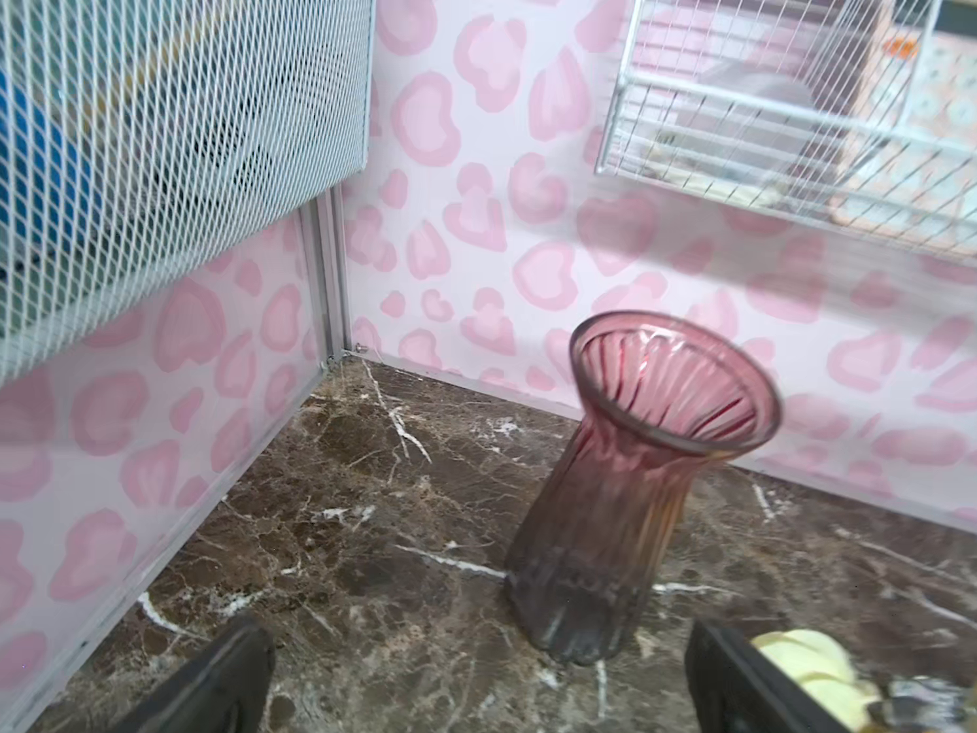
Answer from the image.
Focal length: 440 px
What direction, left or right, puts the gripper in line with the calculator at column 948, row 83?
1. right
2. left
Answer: 1. right
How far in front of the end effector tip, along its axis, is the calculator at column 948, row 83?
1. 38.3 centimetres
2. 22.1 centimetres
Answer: 2. 22.1 centimetres
